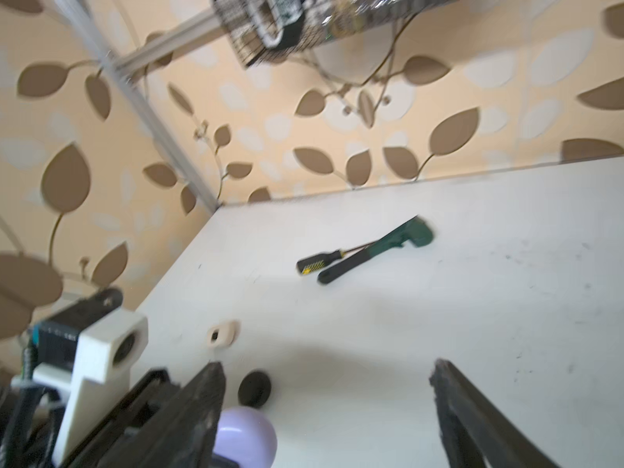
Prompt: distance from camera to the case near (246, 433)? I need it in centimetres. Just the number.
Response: 18.2

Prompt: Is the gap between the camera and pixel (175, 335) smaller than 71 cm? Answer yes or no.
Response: yes

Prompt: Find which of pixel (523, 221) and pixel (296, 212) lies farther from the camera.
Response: pixel (296, 212)

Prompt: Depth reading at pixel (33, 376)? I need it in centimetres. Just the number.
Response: 16.8

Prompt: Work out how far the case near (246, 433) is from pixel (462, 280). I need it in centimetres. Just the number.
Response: 34.6

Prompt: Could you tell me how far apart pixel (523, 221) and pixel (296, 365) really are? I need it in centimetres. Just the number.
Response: 42.6

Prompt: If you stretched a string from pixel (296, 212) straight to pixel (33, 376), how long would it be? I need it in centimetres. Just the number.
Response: 56.3

